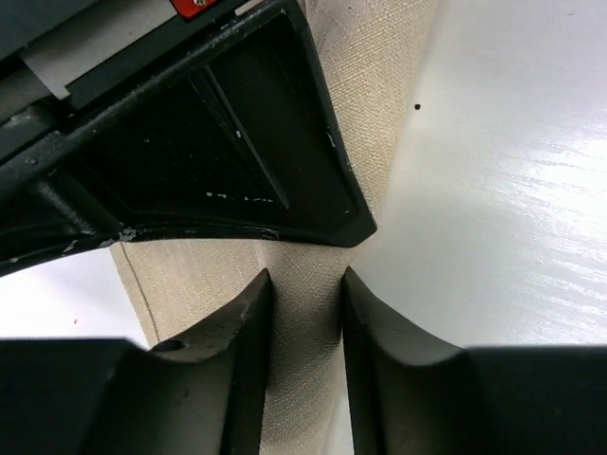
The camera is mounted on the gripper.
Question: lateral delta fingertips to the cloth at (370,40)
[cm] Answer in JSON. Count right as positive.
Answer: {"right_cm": 2.3}

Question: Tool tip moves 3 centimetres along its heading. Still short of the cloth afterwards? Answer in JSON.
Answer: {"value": true}

